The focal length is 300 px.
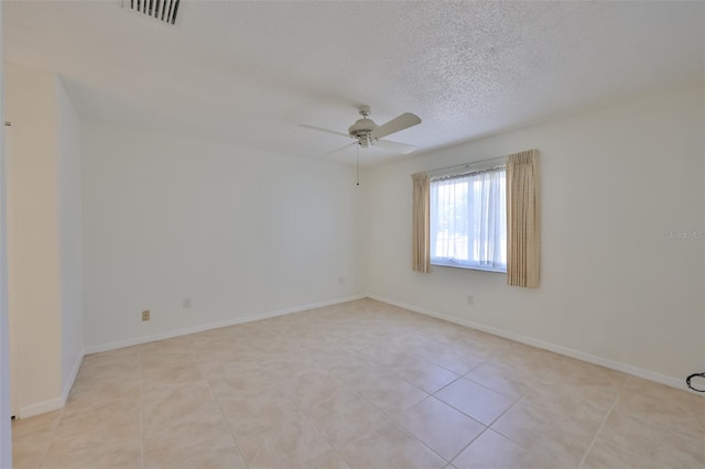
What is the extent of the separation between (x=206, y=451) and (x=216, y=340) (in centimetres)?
182

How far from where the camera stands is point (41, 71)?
2.12m

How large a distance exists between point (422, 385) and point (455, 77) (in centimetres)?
242

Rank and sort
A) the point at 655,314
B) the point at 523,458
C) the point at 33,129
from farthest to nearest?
the point at 655,314
the point at 33,129
the point at 523,458

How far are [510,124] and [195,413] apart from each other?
3.83m

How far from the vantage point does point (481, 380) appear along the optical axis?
8.36 feet

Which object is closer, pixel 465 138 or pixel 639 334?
pixel 639 334

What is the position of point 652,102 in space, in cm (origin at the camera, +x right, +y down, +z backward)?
(251, -110, -252)

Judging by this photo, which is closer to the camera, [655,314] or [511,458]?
[511,458]

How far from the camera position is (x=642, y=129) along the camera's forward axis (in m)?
2.56

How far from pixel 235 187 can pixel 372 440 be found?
334 centimetres

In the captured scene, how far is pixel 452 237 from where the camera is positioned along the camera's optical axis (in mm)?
4031

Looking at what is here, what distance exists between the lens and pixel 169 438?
1.85 meters

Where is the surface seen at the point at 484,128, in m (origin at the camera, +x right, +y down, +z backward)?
(1.45, -1.17, -3.30)

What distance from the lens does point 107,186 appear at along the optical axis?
320 centimetres

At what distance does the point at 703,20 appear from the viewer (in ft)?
5.35

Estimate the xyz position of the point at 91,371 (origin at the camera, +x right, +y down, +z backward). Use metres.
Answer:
(-2.34, 1.23, -2.70)

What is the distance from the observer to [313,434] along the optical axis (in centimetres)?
189

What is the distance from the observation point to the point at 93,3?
4.98 feet

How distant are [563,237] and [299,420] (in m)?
2.96

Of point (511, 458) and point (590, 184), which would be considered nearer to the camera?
point (511, 458)

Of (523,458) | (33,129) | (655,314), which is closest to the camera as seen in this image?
(523,458)

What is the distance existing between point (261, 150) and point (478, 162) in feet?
9.46
